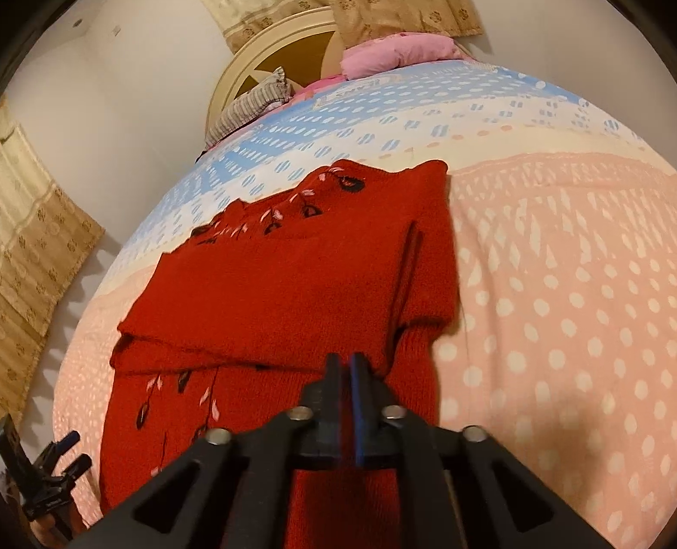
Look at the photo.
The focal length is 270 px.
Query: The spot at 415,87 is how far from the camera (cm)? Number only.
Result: 50.2
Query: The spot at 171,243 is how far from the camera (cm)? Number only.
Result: 44.0
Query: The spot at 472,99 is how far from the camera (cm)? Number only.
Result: 33.3
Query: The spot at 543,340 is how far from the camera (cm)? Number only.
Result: 9.4
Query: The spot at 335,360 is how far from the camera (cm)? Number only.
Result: 10.4
